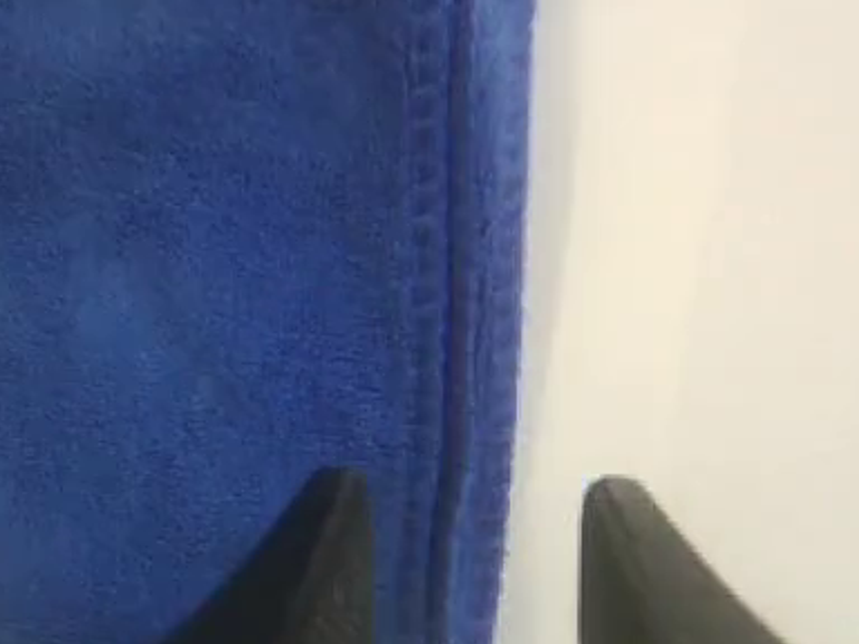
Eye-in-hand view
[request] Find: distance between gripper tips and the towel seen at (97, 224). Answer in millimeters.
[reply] Approximately 90 millimeters.
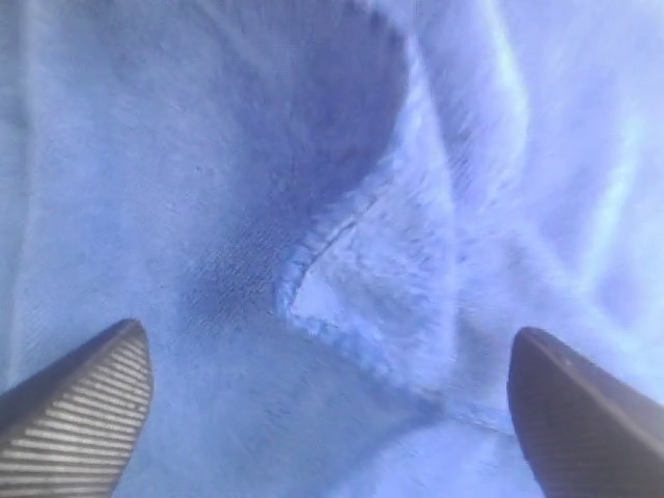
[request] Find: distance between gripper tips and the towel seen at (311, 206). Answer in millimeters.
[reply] Approximately 41 millimeters.
